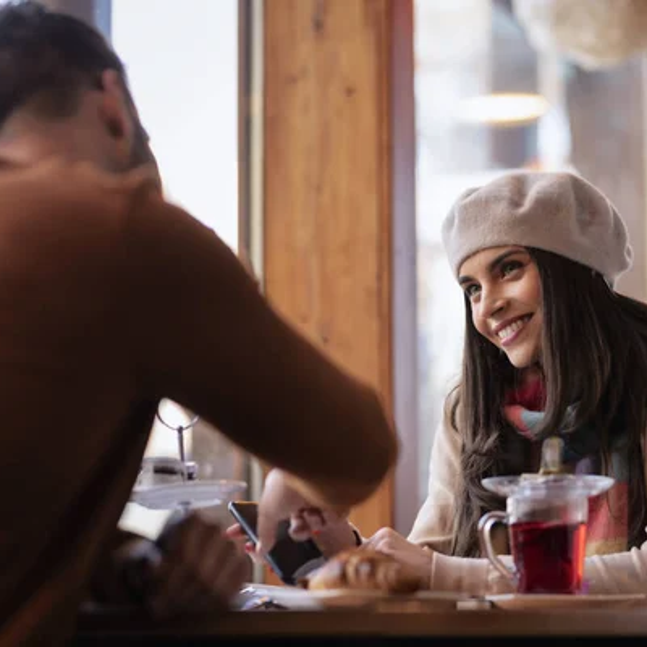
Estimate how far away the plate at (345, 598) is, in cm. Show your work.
Edges: (236, 598), (463, 600)
Real size ≈ 23.5 cm
Size in the image = √((463 - 236)² + (600 - 598)²) = 227 px
Focal length ≈ 1490 px
Depth = focal length × real size / size in the image = 1490 × 23.5 / 227 = 154.3 cm
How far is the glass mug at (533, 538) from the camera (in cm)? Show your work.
Edges: (533, 487), (533, 593)
Real size ≈ 12.4 cm
Size in the image = 593 - 487 = 106 px
Depth = focal length × real size / size in the image = 1490 × 12.4 / 106 = 174.3 cm
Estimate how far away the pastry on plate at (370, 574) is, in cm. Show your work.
Edges: (308, 576), (419, 581)
Real size ≈ 12.0 cm
Size in the image = √((419 - 308)² + (581 - 576)²) = 111 px
Depth = focal length × real size / size in the image = 1490 × 12.0 / 111 = 161.1 cm
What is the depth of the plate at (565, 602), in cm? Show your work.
Edges: (488, 601), (645, 601)
Real size ≈ 16.5 cm
Size in the image = 645 - 488 = 157 px
Depth = focal length × real size / size in the image = 1490 × 16.5 / 157 = 156.6 cm
